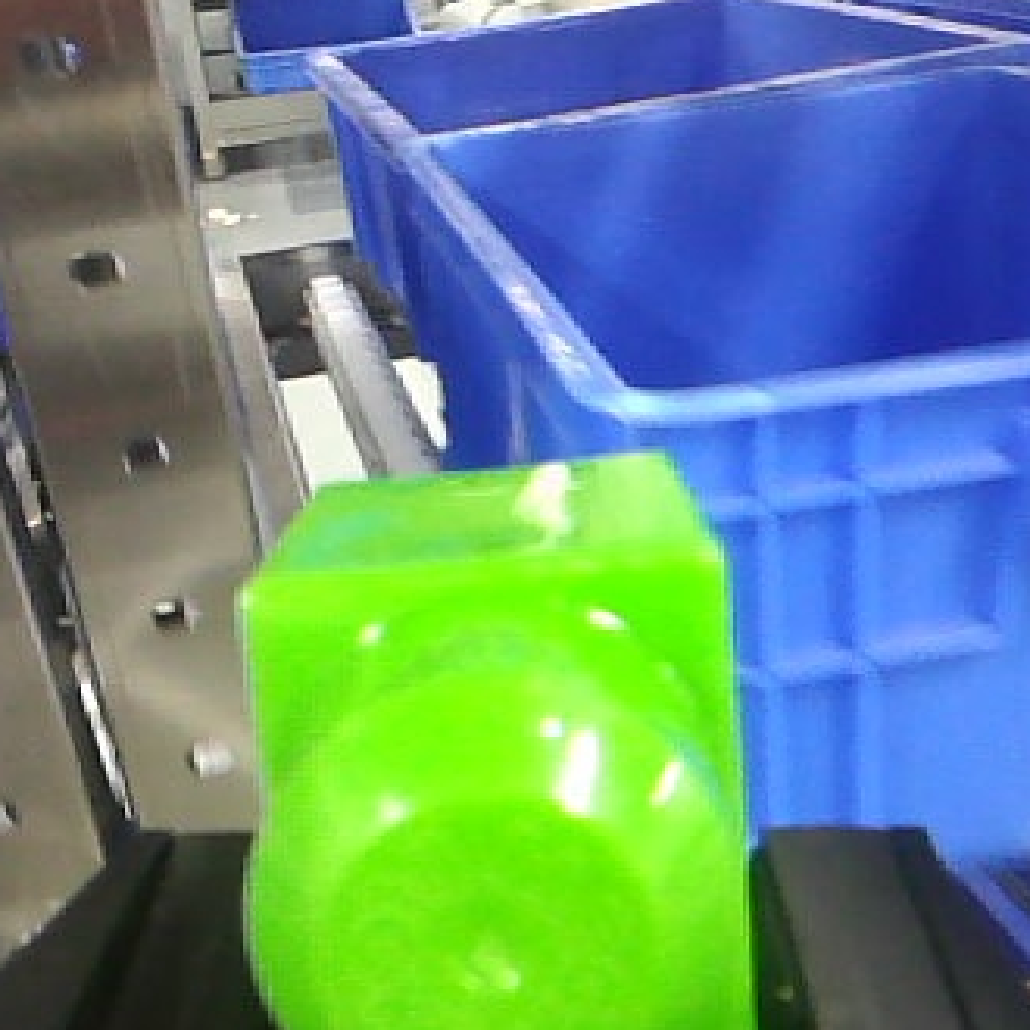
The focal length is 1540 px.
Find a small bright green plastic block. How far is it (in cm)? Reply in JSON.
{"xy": [500, 859], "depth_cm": 8.6}
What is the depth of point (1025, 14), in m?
0.983
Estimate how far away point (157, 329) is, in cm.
35.8
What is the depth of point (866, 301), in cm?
80.4
